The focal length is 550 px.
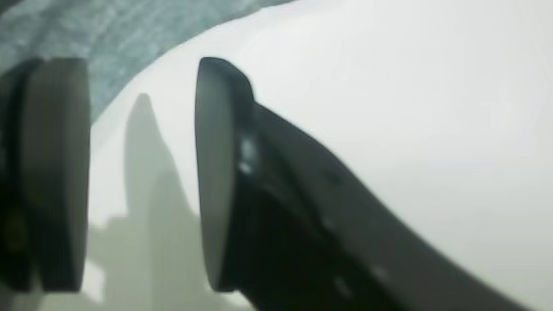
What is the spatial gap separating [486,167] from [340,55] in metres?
0.061

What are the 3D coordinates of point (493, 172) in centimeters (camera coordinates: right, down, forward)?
(6.6, 0.5, 18.9)

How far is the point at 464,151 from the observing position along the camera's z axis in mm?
184

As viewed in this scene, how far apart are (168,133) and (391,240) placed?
0.101 m

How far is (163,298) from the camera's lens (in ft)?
0.569

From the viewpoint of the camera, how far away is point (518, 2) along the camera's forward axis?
0.579ft

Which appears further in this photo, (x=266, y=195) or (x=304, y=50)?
(x=304, y=50)

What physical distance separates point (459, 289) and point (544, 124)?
0.458ft

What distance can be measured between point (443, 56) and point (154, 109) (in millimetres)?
87

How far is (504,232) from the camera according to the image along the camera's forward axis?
195mm

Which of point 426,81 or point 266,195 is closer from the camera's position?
point 266,195

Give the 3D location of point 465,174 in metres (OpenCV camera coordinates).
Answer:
(0.057, 0.006, 0.187)

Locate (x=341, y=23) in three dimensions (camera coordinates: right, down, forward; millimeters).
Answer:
(18, -38, 163)

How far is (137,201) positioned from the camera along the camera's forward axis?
0.164m

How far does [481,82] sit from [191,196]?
0.310 feet

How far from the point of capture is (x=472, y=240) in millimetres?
193

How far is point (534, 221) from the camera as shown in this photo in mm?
197

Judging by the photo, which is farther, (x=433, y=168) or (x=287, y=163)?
(x=433, y=168)

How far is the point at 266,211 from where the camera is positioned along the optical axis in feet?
0.276

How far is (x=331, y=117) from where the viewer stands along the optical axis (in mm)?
170
